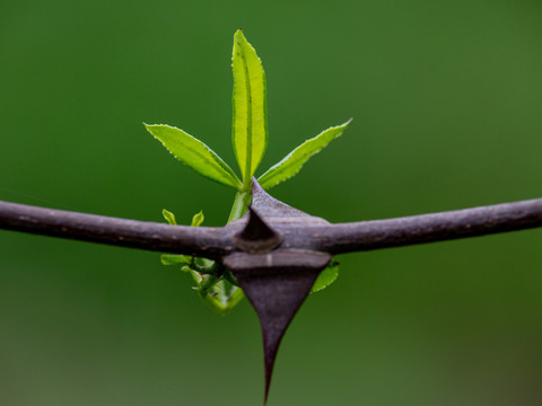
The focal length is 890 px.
The physical width of the young green leaf located at 248,107 comes out to 5 mm.
In this image, the depth of the thorn located at 256,235 is roughly 99 mm.
The young green leaf located at 248,107 sits 128 mm from the camera.
A string stretched from the young green leaf located at 248,107 to the thorn located at 256,235 would measure 34 mm.
At its longest, the young green leaf located at 248,107 measures roughly 22 mm.
